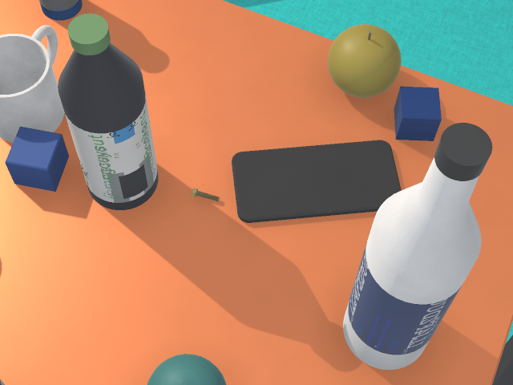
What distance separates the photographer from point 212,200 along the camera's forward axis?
0.805m

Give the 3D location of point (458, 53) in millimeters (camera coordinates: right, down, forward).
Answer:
(430, -295, 1769)

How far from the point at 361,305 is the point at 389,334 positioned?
0.032 metres

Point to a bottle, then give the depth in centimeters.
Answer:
[107,117], 66.5 centimeters

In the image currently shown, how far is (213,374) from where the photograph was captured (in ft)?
2.174

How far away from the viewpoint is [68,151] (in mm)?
829

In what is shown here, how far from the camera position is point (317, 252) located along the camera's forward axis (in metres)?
0.780

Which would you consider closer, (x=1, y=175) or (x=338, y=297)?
(x=338, y=297)

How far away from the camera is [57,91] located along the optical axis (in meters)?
0.819

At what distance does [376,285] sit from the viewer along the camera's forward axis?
0.605 meters

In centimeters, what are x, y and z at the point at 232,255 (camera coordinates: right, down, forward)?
(-2.2, 5.9, 77.6)

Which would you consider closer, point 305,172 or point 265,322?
point 265,322

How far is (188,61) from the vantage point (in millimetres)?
888

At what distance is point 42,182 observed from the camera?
31.21 inches

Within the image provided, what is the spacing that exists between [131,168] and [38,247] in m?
0.122

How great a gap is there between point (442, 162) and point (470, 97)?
41.2 cm

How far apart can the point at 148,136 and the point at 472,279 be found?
12.74 inches

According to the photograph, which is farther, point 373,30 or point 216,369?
point 373,30

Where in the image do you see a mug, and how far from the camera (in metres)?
(22, 74), 0.851 metres
